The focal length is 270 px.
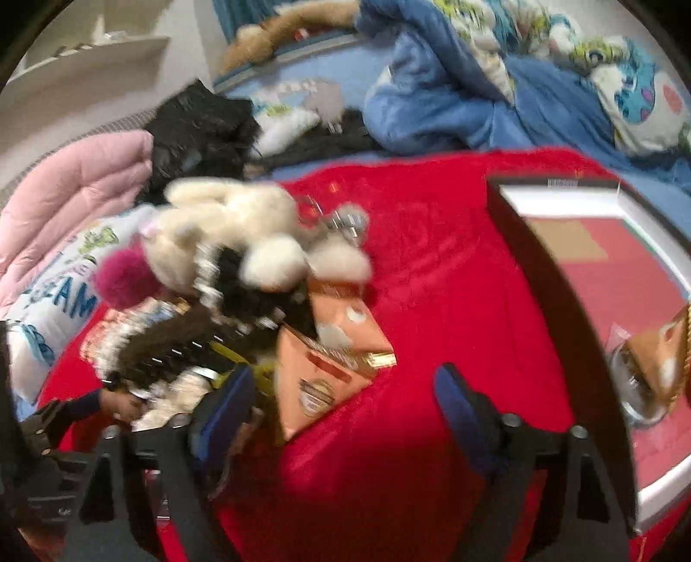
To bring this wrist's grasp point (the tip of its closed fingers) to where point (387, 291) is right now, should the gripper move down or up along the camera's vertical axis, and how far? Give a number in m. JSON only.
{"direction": "up", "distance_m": 0.038}

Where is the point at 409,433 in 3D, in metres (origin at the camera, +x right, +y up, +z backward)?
(0.031, -0.067, -0.111)

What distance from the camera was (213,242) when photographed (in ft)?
0.440

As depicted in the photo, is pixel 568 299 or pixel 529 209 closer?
pixel 568 299

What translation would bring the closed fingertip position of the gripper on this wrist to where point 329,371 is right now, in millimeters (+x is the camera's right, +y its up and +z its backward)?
(-8, -3, -1)

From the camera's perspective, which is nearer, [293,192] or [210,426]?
[210,426]

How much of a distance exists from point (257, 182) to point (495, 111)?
0.704m

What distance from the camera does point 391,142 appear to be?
0.540 m

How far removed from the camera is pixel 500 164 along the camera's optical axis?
14.72 inches

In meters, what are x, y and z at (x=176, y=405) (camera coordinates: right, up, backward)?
(-0.076, -0.051, -0.096)

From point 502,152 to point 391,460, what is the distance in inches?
22.26

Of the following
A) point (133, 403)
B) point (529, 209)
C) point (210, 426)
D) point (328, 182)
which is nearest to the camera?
point (210, 426)

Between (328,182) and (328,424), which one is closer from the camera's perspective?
(328,424)

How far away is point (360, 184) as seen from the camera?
1.371 feet

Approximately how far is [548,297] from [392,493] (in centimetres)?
13.8

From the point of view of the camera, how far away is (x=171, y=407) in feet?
0.310

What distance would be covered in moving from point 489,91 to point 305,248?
66.3cm

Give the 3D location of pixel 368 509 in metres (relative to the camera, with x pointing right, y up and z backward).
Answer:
(0.010, -0.092, -0.086)

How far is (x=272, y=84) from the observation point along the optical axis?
2.957 ft

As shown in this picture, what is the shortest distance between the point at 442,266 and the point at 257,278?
0.499 ft

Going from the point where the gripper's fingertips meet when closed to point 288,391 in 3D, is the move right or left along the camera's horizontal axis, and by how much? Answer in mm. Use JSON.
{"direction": "left", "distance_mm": 28}

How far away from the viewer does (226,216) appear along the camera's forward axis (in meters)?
0.142

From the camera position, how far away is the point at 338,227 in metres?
0.189

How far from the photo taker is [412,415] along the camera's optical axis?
119 mm

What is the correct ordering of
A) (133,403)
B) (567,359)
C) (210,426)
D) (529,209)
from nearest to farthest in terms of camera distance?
1. (210,426)
2. (567,359)
3. (133,403)
4. (529,209)

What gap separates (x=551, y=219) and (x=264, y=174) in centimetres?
79.6

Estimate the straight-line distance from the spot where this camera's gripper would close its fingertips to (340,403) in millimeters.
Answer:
22
